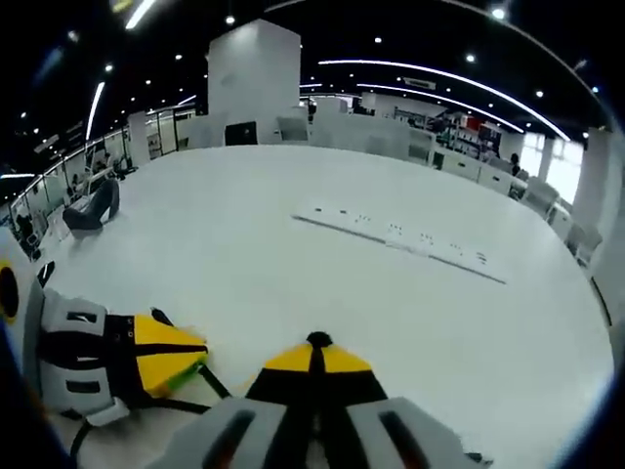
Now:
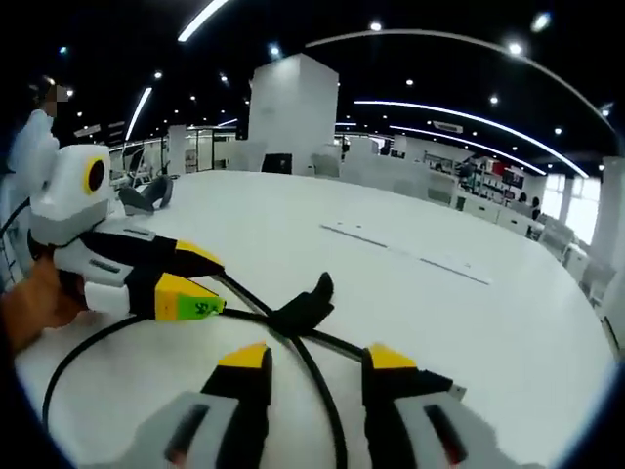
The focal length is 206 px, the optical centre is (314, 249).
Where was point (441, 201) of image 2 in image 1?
[419, 158]
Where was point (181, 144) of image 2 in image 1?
[142, 130]
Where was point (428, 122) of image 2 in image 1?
[398, 79]
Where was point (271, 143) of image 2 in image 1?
[233, 113]
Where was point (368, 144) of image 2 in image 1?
[336, 103]
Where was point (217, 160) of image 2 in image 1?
[180, 139]
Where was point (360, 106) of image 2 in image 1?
[325, 67]
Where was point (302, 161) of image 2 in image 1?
[267, 128]
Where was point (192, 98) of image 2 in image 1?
[148, 82]
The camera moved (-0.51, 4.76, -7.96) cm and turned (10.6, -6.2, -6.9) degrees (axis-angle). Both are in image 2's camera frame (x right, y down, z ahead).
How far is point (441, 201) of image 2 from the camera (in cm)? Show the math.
Match in image 1: (419, 158)
Lens distortion: too large to triangulate
Estimated depth ≈ 166.0 cm
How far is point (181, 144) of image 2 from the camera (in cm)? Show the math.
Match in image 1: (142, 130)
Lens distortion: too large to triangulate
Estimated depth ≈ 465.5 cm
